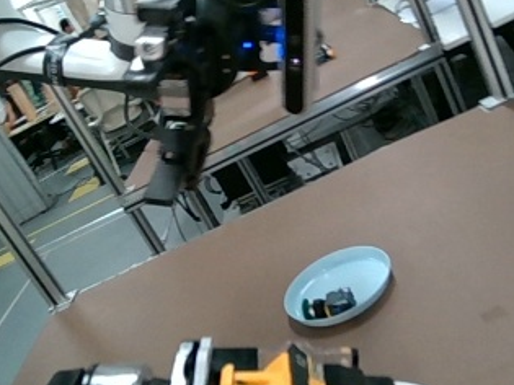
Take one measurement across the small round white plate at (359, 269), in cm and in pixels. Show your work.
True span: about 18.5 cm
Edges: (287, 312), (389, 261)
Apparent span = sqrt((389 - 287)^2 + (312 - 261)^2) = 114 px
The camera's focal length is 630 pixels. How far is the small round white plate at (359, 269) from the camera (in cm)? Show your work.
Depth = focal length * true span / apparent span = 630 * 18.5 / 114 = 102.2 cm
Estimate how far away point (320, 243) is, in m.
1.210
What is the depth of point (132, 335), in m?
1.239
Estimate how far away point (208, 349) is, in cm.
14.9
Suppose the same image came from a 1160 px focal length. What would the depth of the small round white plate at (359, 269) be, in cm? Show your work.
Depth = focal length * true span / apparent span = 1160 * 18.5 / 114 = 188.2 cm
